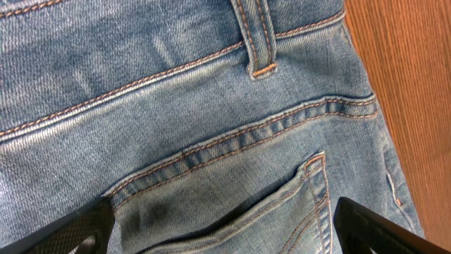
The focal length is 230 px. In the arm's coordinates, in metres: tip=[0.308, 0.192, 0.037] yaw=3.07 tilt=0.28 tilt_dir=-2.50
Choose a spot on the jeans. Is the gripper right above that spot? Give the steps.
Jeans: at (190, 109)
Where the gripper would land: (211, 172)
Error right in the picture ≈ -0.010 m
Error up in the picture ≈ 0.036 m
Picture right, in the arm's axes = (cos(yaw), sin(yaw)) = (cos(3.07), sin(3.07)) = (-0.997, 0.072)
Picture up, in the arm's axes = (-sin(yaw), cos(yaw)) = (-0.072, -0.997)
Move = error right * picture right + error up * picture up = -0.010 * (-0.997, 0.072) + 0.036 * (-0.072, -0.997) = (0.007, -0.037) m
Target = tip + move = (0.308, 0.192) + (0.007, -0.037) = (0.315, 0.155) m
Length of the move = sqrt(0.007^2 + (-0.037)^2) = 0.038 m
Lined up (within 0.02 m)? 0.038 >= 0.02, so no
